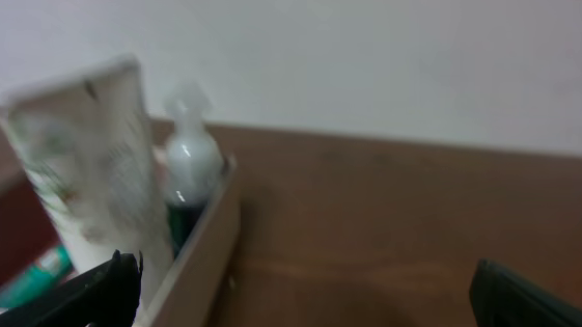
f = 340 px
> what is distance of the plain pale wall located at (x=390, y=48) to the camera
53.5cm
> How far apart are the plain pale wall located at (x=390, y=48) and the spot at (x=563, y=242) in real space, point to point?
35.7cm
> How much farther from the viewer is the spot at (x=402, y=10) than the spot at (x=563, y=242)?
12.7cm
